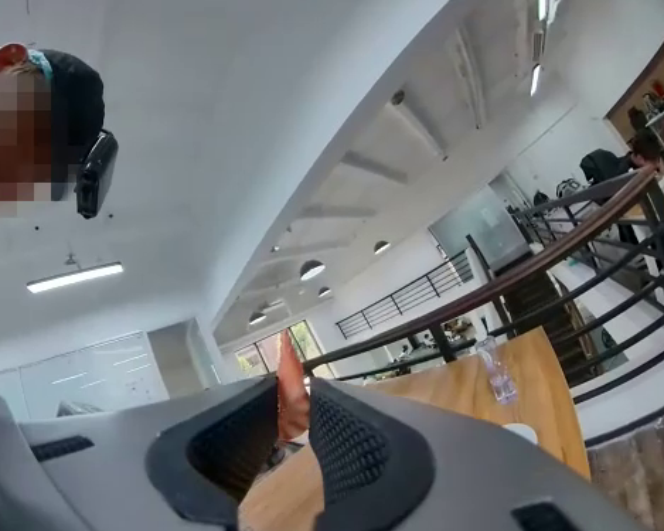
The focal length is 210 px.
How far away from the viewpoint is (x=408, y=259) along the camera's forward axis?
6.621 metres

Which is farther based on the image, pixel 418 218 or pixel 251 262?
pixel 418 218

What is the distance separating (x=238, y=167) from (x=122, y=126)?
4.172ft

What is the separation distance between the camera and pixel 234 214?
2.043m

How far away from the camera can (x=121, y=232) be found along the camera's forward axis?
2.041m

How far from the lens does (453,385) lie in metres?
0.714

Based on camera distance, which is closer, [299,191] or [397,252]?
[299,191]

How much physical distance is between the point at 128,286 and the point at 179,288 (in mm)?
837

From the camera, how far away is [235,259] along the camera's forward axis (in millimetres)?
2116

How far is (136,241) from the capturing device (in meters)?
2.320

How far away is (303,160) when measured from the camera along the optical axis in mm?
1282

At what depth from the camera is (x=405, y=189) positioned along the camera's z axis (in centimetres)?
614.2

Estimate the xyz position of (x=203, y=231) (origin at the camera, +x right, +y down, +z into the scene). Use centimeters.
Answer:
(-181.3, -50.7, 268.4)

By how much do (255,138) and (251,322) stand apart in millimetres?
4523

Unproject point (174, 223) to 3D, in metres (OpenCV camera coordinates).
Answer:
(-2.237, -0.648, 2.558)

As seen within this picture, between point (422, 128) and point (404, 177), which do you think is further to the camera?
point (404, 177)

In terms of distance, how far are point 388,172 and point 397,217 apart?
180.5cm

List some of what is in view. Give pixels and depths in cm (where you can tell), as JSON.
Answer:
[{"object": "thin orange shrimp", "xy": [290, 377], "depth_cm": 10.3}, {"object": "clear bottle", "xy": [497, 373]}]
